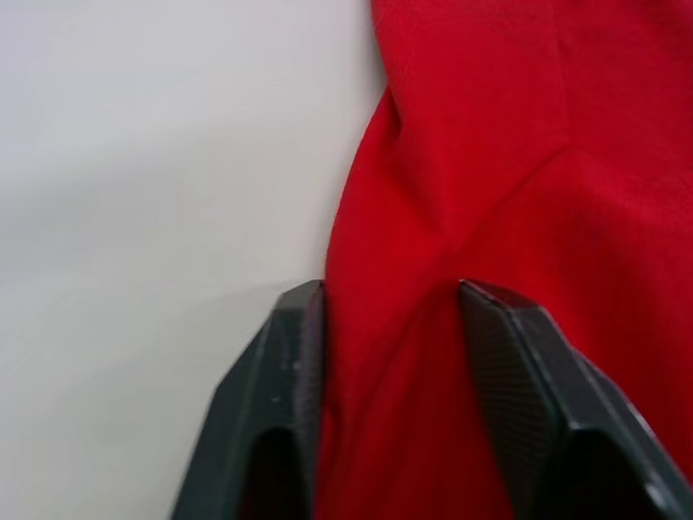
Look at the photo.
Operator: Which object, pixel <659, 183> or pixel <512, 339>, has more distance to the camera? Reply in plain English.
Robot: I think pixel <659, 183>.
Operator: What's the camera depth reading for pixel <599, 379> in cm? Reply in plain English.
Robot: About 6.0 centimetres.
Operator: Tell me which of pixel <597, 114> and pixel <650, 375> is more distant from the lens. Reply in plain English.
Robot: It's pixel <597, 114>.
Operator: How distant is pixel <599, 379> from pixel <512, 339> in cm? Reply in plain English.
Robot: About 1.3 centimetres, straight-line.
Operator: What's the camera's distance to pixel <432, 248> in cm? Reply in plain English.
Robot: Estimated at 9.4 centimetres.
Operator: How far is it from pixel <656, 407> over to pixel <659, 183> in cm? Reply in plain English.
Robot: The distance is about 5.6 centimetres.
